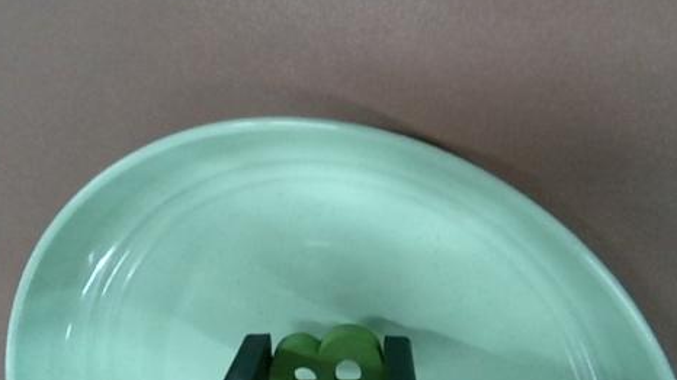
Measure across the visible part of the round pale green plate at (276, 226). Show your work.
Real size ≈ 16.7 cm
Opposite edges: (27, 266), (653, 335)
Size in pixels = √((653 − 27)² + (335 − 266)²) = 630 px
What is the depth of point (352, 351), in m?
0.151
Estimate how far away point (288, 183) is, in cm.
16.2
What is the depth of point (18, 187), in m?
0.192
